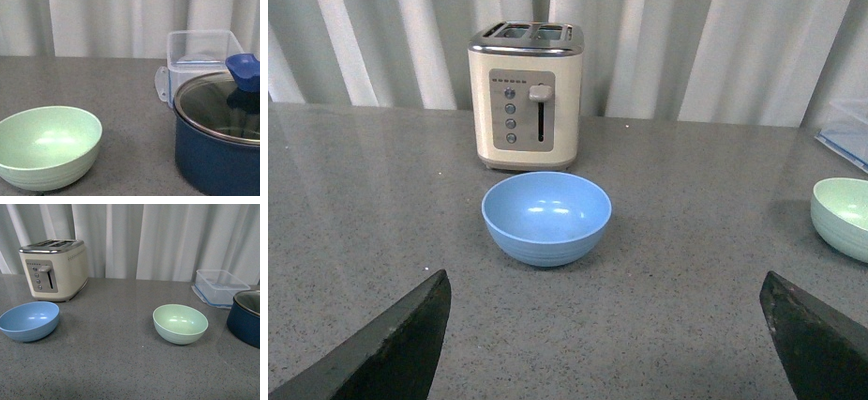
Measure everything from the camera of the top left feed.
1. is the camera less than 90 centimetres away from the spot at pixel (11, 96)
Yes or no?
Yes
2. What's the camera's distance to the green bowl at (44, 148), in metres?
0.456 metres
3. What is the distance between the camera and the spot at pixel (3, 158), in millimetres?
407 millimetres
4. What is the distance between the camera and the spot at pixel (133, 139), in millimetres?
487 millimetres
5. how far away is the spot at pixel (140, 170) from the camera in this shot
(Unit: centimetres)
42.3 centimetres
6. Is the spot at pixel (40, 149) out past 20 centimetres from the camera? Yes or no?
Yes
